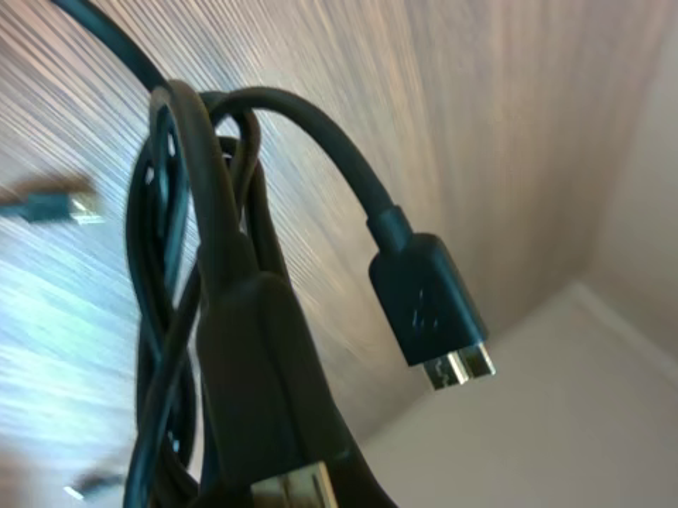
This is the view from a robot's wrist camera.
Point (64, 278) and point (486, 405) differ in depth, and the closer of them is point (64, 278).
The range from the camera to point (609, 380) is 80 centimetres.
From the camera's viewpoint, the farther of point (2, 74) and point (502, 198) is point (502, 198).
